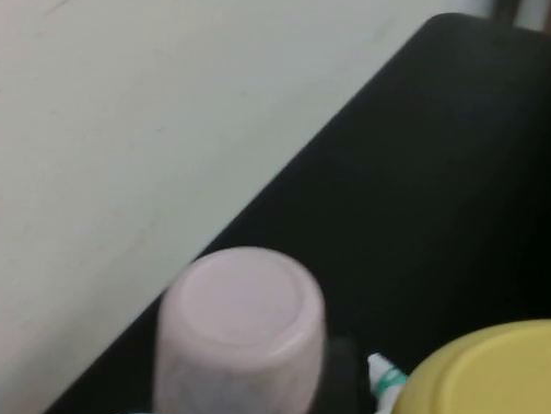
How far back is point (82, 413) relative to point (37, 122), as seen by the camera in cm? 6.9 cm
camera to point (327, 152) longer than camera to point (170, 219)? yep
Tell me the distance from the viewpoint to point (102, 159). Report lengths in cm. 31.9 cm
Check which of point (191, 310) and point (204, 128) is farther from the camera. point (204, 128)
